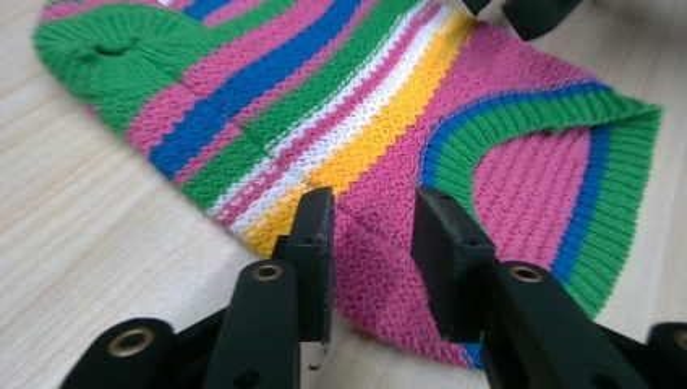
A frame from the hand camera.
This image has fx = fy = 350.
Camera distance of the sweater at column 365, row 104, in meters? Around 0.151 m.
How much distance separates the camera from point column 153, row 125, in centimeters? About 13.6 cm from the camera.
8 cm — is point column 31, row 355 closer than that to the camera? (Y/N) N
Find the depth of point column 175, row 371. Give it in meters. That's 0.060 m.
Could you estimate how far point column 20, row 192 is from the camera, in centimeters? 12.8 cm from the camera.
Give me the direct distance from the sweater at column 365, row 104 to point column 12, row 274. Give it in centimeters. Best guess: 14.0 cm.
